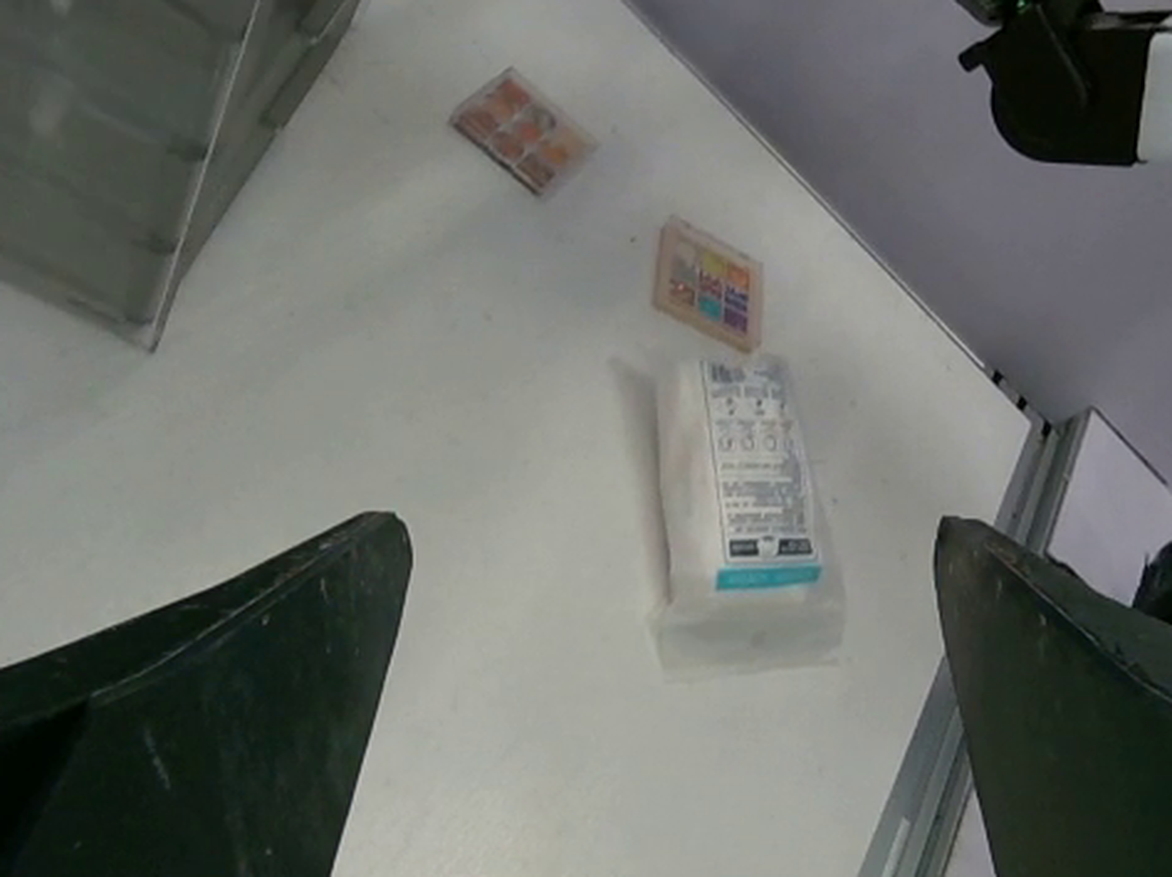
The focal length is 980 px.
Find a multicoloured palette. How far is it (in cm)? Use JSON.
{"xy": [705, 282], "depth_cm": 60.3}
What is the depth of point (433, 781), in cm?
36.6
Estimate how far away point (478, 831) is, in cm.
36.6
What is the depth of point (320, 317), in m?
0.44
